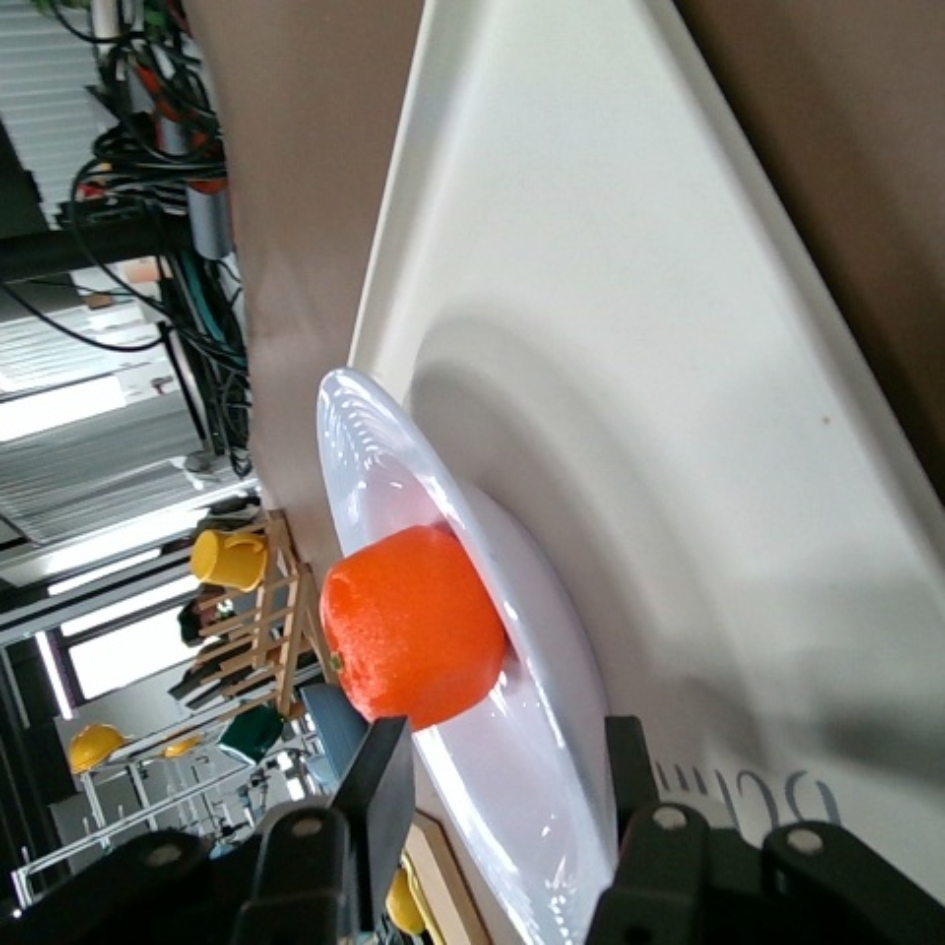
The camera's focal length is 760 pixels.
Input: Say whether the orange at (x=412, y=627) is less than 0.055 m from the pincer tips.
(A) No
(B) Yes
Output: A
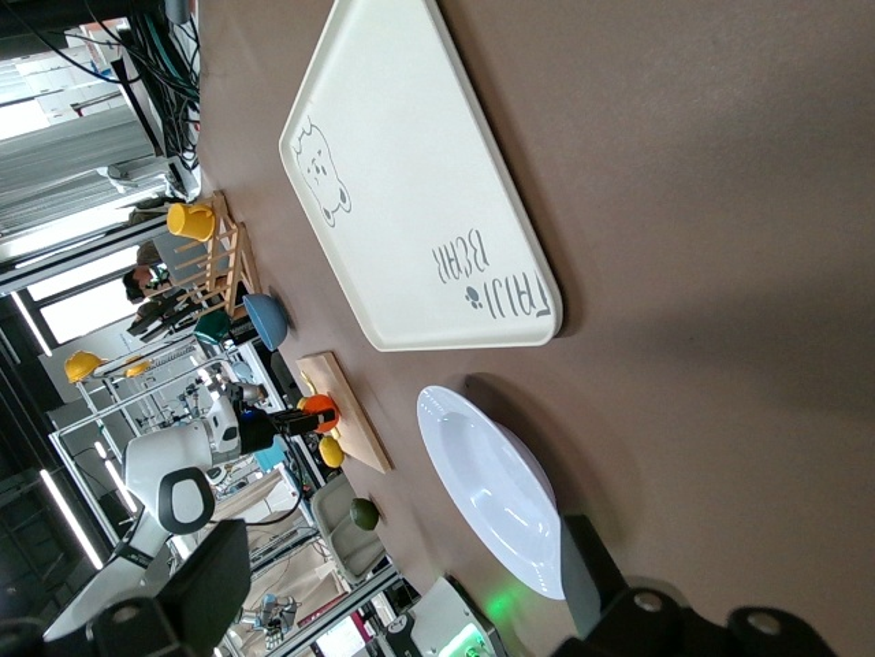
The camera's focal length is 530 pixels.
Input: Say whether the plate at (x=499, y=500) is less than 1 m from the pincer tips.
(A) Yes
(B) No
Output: A
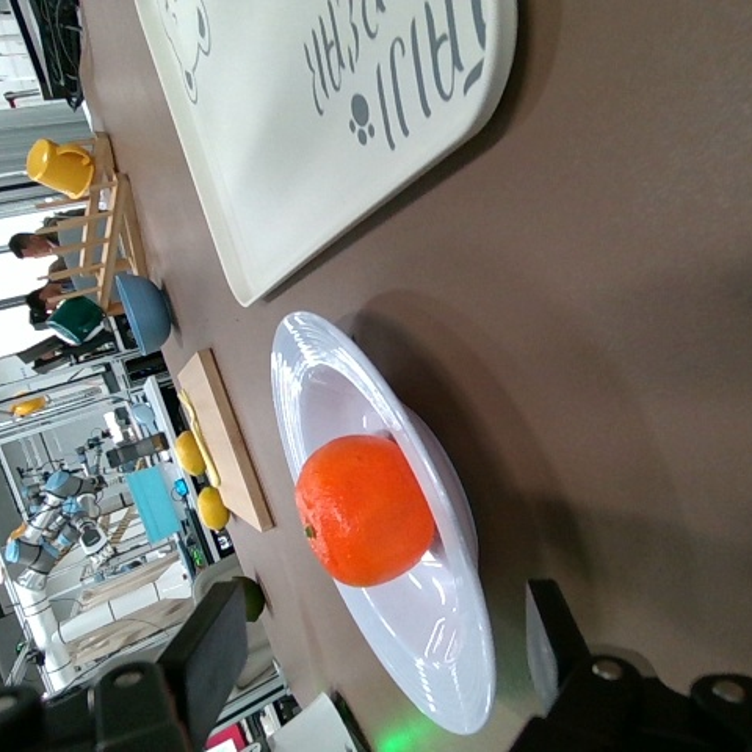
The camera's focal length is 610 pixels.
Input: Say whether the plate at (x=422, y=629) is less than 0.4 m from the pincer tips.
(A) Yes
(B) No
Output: A
